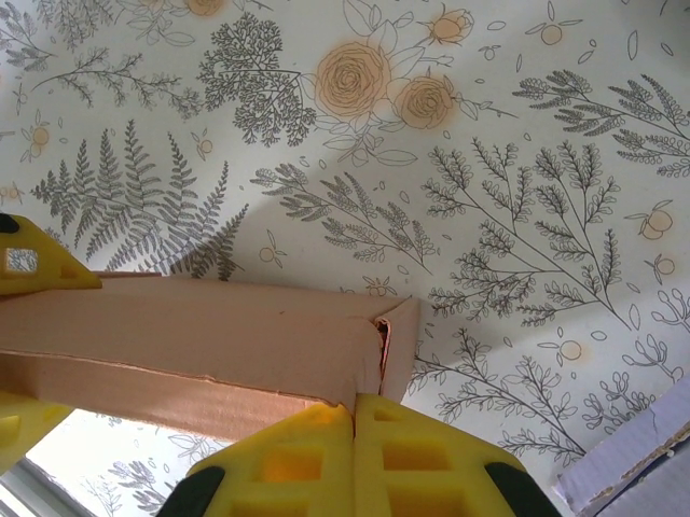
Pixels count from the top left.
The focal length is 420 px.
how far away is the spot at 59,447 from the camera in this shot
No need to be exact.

272 millimeters.

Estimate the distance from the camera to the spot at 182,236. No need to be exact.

248 millimeters.

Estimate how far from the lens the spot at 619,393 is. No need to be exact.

190 millimeters.

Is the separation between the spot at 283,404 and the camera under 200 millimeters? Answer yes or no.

Yes.

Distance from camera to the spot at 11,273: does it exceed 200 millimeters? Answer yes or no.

No.

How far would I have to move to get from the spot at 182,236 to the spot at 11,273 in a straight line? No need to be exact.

113 millimeters.

